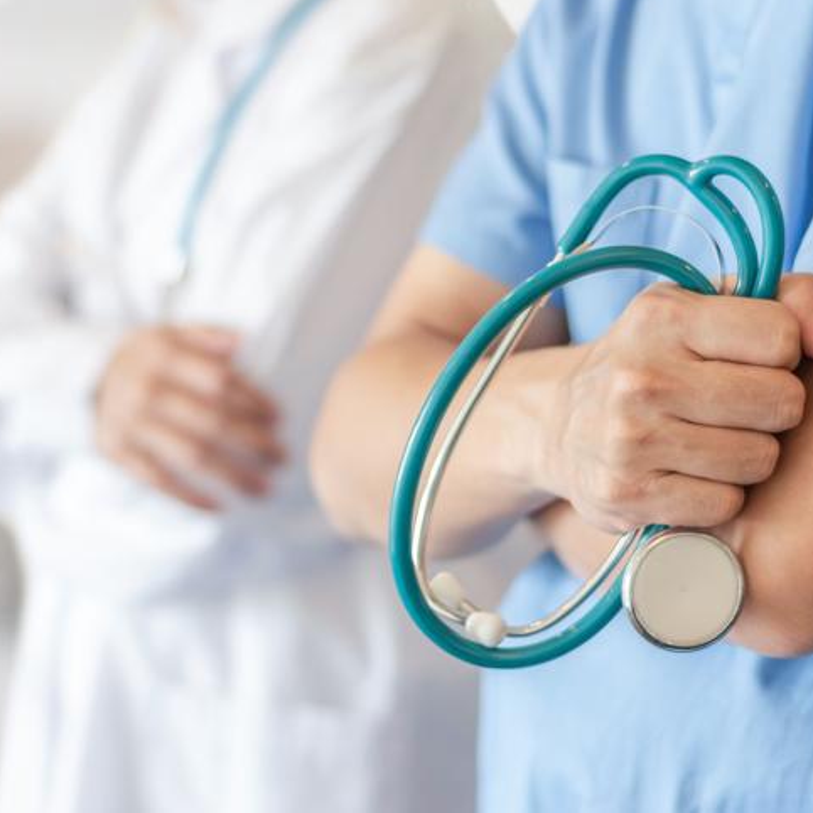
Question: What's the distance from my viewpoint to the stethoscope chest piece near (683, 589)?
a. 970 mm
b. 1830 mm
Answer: a. 970 mm

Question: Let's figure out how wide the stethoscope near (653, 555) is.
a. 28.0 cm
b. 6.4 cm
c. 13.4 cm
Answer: c. 13.4 cm

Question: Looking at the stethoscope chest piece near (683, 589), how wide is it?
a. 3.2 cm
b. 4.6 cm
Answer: b. 4.6 cm

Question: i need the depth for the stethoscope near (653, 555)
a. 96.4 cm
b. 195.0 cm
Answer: a. 96.4 cm

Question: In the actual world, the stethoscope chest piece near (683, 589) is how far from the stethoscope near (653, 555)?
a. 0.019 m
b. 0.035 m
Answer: a. 0.019 m

